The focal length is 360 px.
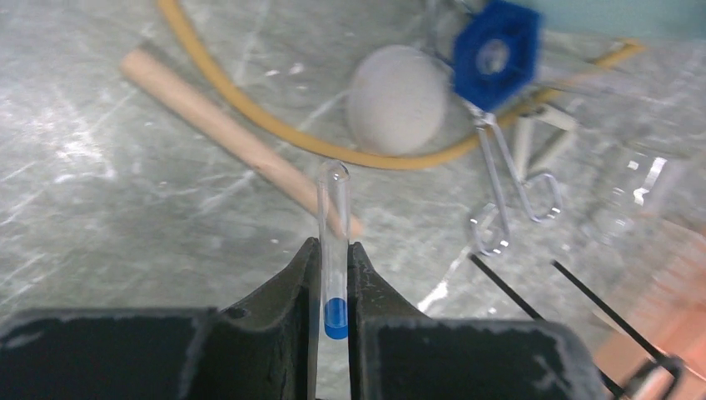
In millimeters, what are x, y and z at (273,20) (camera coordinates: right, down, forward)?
(-38, -88, 172)

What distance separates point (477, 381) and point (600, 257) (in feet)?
1.43

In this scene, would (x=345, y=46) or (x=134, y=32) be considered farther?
(x=345, y=46)

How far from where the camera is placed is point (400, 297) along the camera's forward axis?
0.09 m

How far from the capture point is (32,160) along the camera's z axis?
0.522 feet

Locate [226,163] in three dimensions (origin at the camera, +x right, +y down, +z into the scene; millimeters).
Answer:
(-67, -21, 192)

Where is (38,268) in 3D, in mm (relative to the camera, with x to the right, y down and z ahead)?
(-157, 33, 179)

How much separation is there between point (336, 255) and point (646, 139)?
351mm

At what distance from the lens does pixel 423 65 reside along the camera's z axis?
0.20 metres

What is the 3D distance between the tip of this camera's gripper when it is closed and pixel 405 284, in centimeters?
15.1

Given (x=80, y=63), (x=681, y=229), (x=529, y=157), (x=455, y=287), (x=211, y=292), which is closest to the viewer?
(x=80, y=63)

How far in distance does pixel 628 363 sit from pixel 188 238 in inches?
21.11

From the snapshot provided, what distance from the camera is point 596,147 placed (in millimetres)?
303

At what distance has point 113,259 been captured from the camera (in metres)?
0.19

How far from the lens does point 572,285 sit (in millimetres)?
383

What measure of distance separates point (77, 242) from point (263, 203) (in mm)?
95

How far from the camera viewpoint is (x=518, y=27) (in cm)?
17.5

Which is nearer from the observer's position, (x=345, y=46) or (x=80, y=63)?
(x=80, y=63)

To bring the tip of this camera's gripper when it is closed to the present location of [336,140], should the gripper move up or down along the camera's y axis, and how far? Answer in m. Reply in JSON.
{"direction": "up", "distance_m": 0.053}

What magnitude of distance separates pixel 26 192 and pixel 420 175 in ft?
0.70

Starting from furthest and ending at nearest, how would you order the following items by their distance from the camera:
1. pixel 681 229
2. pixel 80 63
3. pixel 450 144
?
pixel 681 229
pixel 450 144
pixel 80 63

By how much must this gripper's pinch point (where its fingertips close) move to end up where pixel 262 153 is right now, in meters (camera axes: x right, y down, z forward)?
(-0.040, -0.043, 0.037)

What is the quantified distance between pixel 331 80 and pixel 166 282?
149mm

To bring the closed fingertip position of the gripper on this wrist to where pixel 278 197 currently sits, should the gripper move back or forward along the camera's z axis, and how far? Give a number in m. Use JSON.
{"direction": "forward", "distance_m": 0.063}

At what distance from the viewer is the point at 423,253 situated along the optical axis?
0.28m

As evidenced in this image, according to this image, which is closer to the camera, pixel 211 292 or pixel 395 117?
pixel 395 117

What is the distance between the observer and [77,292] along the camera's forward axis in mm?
191
